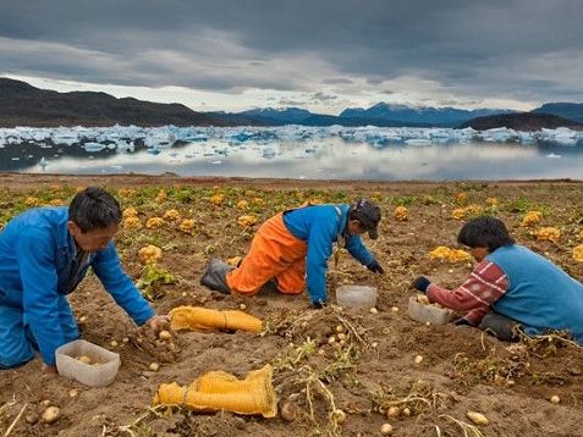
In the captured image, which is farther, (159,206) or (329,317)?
(159,206)

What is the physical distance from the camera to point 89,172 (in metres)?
32.8

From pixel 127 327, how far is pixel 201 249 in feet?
10.6

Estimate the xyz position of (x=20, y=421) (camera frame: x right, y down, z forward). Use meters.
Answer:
(-1.64, 1.23, 3.70)

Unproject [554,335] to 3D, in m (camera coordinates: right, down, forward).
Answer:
(1.94, 0.86, 4.67)

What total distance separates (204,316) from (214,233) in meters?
4.07

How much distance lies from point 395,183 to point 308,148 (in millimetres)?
39310

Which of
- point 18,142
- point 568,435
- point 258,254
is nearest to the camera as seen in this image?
point 568,435

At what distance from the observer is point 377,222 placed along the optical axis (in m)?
5.84

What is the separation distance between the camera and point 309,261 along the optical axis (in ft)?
19.0

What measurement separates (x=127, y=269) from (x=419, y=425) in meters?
4.64

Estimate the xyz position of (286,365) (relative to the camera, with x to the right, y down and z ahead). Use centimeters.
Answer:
(-3, 100, 421)

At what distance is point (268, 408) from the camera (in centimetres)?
372

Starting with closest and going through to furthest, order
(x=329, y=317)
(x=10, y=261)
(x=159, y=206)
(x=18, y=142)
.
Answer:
(x=10, y=261) → (x=329, y=317) → (x=159, y=206) → (x=18, y=142)

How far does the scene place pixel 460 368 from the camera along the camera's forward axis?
4.53 meters

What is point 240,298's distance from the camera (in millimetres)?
6282

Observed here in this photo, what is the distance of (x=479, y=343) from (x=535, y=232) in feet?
15.6

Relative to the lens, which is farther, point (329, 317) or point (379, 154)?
point (379, 154)

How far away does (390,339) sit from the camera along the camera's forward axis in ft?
16.9

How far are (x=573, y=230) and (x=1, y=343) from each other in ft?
27.4

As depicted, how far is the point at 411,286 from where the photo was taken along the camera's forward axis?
228 inches

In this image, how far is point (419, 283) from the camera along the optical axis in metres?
5.57

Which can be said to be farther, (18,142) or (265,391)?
(18,142)
